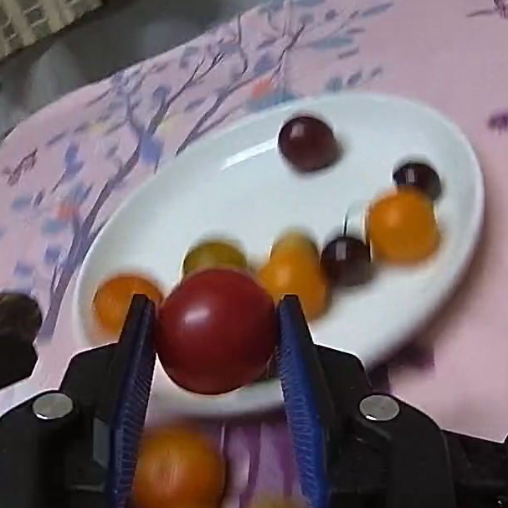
<question>Teleop here, how wide is the dark round fruit at pixel (306, 141) so I can set the jaws in millimeters?</question>
<answer>38</answer>
<question>What's the depth of the white oval plate in this frame in millimeters?</question>
<answer>391</answer>
<question>Measure how far the dark round fruit at pixel (306, 141) and the red tomato at pixel (218, 321) are from each other. Answer in millimeters.</question>
<answer>247</answer>
